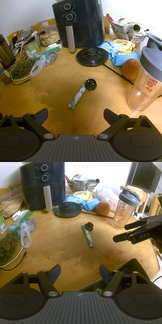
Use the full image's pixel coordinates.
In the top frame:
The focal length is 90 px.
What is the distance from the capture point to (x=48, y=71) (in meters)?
0.408

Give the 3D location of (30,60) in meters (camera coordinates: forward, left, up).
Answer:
(0.431, 0.264, 0.109)

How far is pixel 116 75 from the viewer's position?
33.8 centimetres

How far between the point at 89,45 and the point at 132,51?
227 mm

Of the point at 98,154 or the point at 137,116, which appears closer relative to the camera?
the point at 98,154

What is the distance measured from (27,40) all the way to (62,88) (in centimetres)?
37.8

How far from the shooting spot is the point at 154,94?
0.505 feet

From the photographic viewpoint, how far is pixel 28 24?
0.829 m

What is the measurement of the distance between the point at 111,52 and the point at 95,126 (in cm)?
33.2

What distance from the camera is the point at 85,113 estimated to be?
0.849ft

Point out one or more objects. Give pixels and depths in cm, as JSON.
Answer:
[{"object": "black round knob", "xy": [90, 85], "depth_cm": 29.4}, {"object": "air fryer", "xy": [79, 22], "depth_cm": 37.8}, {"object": "marbled blue-and-white stick", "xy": [77, 97], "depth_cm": 28.7}]

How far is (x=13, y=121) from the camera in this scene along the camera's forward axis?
6.2 centimetres

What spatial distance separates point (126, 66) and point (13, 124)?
336 millimetres

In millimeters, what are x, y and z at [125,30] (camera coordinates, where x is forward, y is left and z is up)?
(361, -214, 244)

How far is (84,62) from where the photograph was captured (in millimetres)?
389

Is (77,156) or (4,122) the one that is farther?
(4,122)

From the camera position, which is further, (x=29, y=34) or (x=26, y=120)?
(x=29, y=34)

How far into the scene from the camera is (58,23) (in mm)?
418
